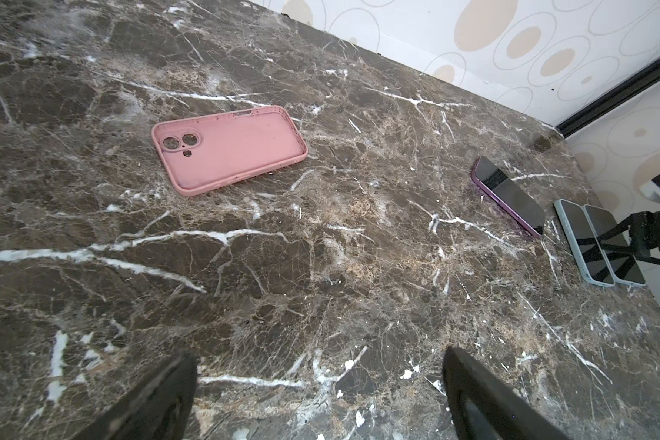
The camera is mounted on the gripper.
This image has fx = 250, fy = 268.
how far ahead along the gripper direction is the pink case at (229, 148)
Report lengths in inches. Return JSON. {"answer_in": 8.3}
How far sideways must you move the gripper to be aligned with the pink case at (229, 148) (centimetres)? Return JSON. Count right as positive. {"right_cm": -9.3}
